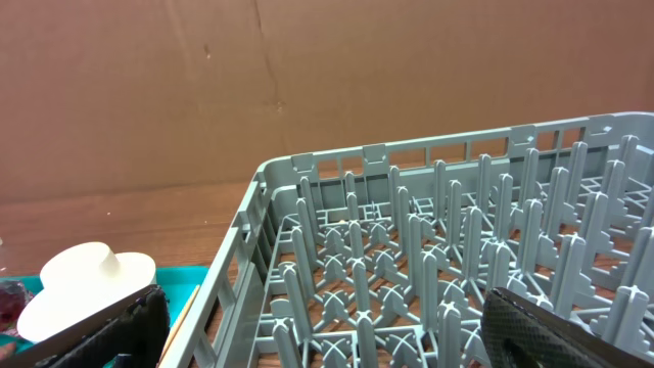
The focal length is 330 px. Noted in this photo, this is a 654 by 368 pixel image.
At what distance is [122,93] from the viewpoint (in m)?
0.596

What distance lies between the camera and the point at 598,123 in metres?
0.449

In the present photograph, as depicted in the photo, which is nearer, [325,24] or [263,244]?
[263,244]

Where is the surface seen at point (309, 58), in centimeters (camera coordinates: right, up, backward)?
(-2.4, 20.4, -54.4)

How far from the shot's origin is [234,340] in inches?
9.82

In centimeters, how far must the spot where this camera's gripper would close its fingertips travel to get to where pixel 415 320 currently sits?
23.2

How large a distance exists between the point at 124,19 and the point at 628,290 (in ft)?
2.264

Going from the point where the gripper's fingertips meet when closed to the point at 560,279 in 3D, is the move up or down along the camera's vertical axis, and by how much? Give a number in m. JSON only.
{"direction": "down", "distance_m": 0.038}

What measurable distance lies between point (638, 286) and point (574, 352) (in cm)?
27.8

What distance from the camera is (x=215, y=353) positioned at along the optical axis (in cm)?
22.7

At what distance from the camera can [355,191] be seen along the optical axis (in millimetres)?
476

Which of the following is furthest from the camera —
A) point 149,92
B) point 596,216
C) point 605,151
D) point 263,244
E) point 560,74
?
point 149,92

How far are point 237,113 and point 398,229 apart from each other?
354 mm

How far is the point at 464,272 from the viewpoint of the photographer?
0.329 meters

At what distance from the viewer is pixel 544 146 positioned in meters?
0.522

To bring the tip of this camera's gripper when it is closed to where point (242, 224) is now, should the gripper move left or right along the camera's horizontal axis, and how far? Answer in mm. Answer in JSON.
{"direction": "left", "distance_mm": 80}

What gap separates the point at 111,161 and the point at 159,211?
181 millimetres

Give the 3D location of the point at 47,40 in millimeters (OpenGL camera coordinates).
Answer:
(-474, 244, -563)

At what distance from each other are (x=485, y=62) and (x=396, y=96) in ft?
0.481

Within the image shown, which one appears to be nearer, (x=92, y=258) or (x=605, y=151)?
(x=92, y=258)

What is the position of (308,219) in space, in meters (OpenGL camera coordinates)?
(-0.018, -0.042, -0.381)

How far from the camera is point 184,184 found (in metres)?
0.670

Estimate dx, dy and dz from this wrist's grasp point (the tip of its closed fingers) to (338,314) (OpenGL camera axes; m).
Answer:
(0.014, -0.086, -0.210)

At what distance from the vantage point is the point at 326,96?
1.866 feet

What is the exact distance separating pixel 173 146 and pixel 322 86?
310 millimetres

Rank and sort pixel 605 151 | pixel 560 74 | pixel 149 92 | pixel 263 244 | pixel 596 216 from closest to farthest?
pixel 596 216
pixel 263 244
pixel 605 151
pixel 560 74
pixel 149 92

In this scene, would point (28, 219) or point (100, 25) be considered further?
point (28, 219)
